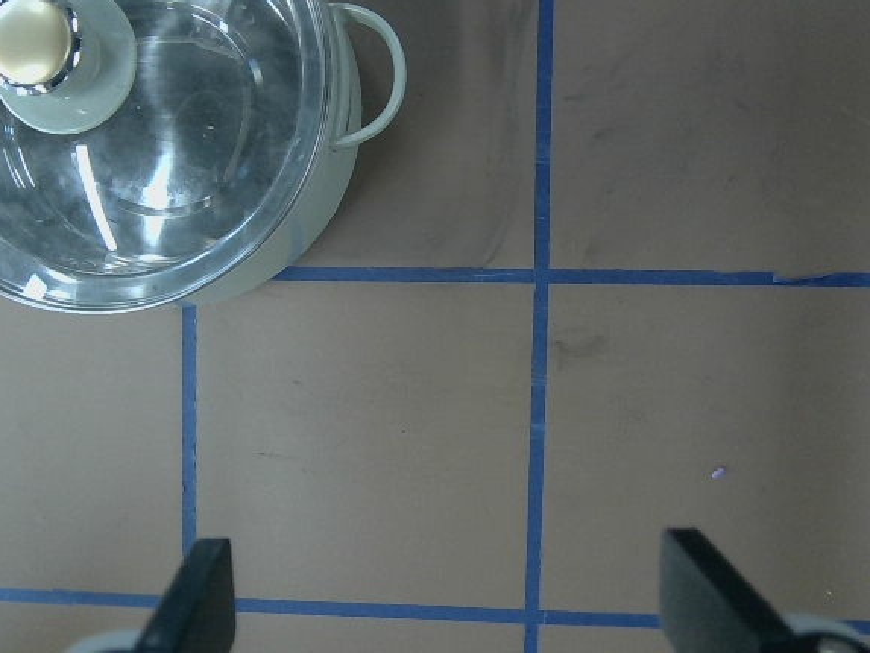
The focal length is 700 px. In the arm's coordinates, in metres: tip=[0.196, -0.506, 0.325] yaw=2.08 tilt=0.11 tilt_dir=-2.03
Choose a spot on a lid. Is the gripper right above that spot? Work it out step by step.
Lid: pixel (189, 152)
Where the gripper would land: (438, 371)
Offset right in the picture ≈ -0.151 m
Offset up in the picture ≈ 0.144 m
Picture right, in the arm's axes = (cos(yaw), sin(yaw)) = (cos(2.08), sin(2.08)) = (-0.487, 0.873)
Picture up, in the arm's axes = (-sin(yaw), cos(yaw)) = (-0.873, -0.487)
Move = offset right * picture right + offset up * picture up = -0.151 * (-0.487, 0.873) + 0.144 * (-0.873, -0.487) = (-0.052, -0.202) m
New position = tip + move = (0.196, -0.506) + (-0.052, -0.202) = (0.144, -0.708) m
Distance to move = sqrt((-0.052)^2 + (-0.202)^2) = 0.209 m
Lined up (within 0.02 m)? 0.209 >= 0.02, so no
